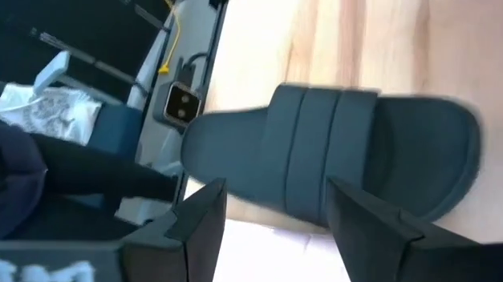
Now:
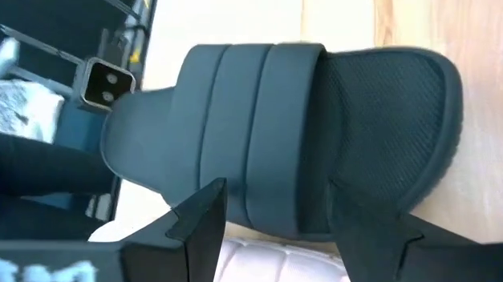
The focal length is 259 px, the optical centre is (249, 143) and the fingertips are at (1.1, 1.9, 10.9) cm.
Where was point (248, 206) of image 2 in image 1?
[322, 206]
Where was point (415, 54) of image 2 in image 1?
[448, 104]
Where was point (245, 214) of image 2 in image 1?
[320, 213]
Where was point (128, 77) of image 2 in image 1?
[196, 98]
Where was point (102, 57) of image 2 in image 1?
[176, 80]
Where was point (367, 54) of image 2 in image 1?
[409, 100]
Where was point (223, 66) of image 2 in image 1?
[305, 103]
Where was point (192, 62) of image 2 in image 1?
[280, 98]
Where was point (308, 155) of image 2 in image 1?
[368, 172]
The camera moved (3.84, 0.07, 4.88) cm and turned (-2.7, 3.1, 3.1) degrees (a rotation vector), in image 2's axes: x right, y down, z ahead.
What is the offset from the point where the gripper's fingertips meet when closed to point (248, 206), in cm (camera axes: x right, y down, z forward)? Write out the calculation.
In image 1: (322, 206)
Lens distortion: small
Without the rotation = (322, 206) rotated by (2.7, -3.1, -3.1) degrees = (309, 189)
Parallax in x = 309 - 248 = 61 px
Pixels from centre = 309 - 249 = 60 px
Depth = (focal length * move right - pixels from centre * move ahead) / parallax = (259 * 3.84 - 60 * 4.88) / 61 = (994.56 - 292.8) / 61 = 701.76 / 61 = 11.5 cm
Right of the camera = (x - centre x) * depth / focal length = (248 - 249) * 11.5 / 259 = 0.0 cm
Down from the camera = (y - centre y) * depth / focal length = (206 - 143) * 11.5 / 259 = 2.8 cm
From the fingertips = (right, down, depth) - fingertips = (0.0, 2.8, 11.5) - (1.1, 1.9, 10.9) = (-1.1, 0.9, 0.6) cm
If I closed now, would that point be between the fingertips? maybe
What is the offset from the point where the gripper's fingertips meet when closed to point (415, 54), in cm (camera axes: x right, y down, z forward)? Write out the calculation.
In image 1: (448, 104)
Lens distortion: small
Without the rotation = (448, 104) rotated by (2.7, -3.1, -3.1) degrees = (426, 83)
Parallax in y = 83 - 54 = 29 px
Pixels from centre = 83 - 143 = -60 px
Depth = (focal length * move down - pixels from centre * move ahead) / parallax = (259 * 0.07 - (-60) * 4.88) / 29 = (18.13 - (-292.8)) / 29 = 310.93 / 29 = 10.7 cm
Right of the camera = (x - centre x) * depth / focal length = (415 - 249) * 10.7 / 259 = 6.9 cm
Down from the camera = (y - centre y) * depth / focal length = (54 - 143) * 10.7 / 259 = -3.7 cm
From the fingertips = (right, down, depth) - fingertips = (6.9, -3.7, 10.7) - (1.1, 1.9, 10.9) = (5.8, -5.6, -0.2) cm
If I closed now, would that point be between the fingertips? no
